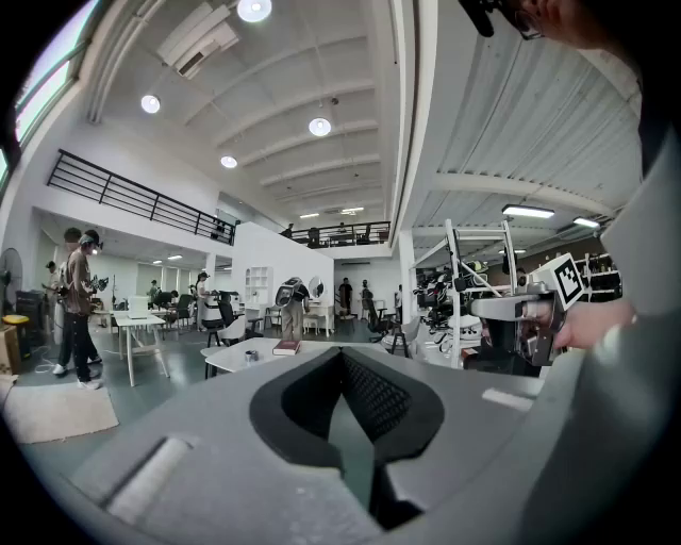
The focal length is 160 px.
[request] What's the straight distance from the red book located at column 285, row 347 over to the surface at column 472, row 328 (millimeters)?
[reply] 1592 mm
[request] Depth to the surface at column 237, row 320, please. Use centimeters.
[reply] 195.2 cm
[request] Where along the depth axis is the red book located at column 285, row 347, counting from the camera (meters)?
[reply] 1.119 m
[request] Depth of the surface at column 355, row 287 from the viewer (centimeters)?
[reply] 656.1 cm
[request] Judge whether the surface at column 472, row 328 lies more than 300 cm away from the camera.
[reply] no
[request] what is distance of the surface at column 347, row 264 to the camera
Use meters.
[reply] 6.773 m
